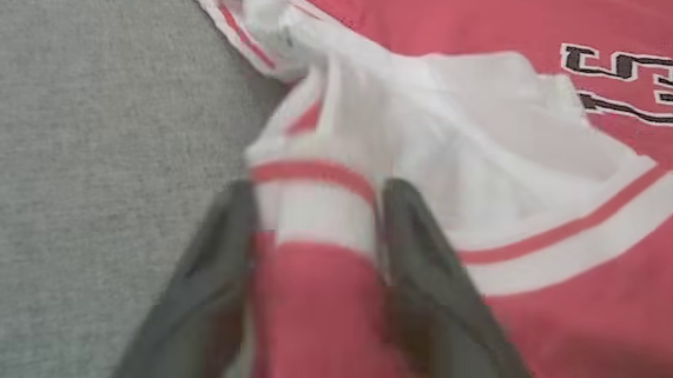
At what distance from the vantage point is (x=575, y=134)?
0.190 m

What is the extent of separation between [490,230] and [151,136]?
99 mm

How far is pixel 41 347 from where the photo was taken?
0.400 ft

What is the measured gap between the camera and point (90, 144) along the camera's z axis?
0.157 m

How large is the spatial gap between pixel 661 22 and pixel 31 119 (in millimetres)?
298

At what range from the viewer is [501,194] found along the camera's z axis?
0.546ft

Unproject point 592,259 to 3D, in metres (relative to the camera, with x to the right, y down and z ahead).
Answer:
(0.069, 0.019, 0.159)

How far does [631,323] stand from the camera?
14.6cm

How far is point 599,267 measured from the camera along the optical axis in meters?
0.157

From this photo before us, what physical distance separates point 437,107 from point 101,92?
0.106 metres

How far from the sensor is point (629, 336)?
14.3cm

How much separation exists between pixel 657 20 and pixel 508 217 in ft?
0.670

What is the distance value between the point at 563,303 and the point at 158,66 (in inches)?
5.45

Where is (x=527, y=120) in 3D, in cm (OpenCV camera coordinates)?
(6.3, -2.3, 19.1)

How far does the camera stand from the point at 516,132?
0.187 m

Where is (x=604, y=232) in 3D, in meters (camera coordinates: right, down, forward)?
(0.075, 0.012, 0.166)

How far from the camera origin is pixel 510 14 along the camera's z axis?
0.264m
